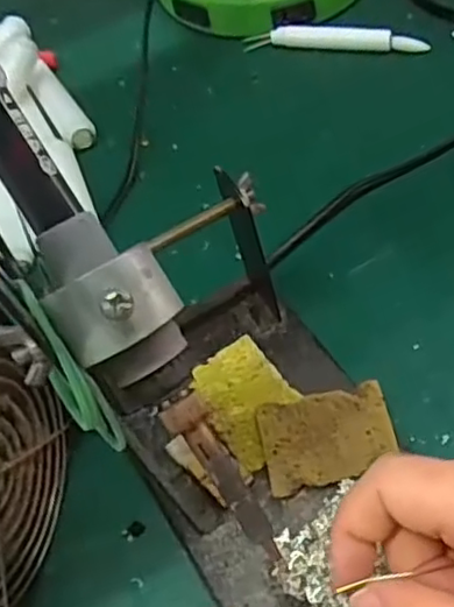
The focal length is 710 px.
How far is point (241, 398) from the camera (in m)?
0.32
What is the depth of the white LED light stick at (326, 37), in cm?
46.1
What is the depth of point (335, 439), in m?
0.30
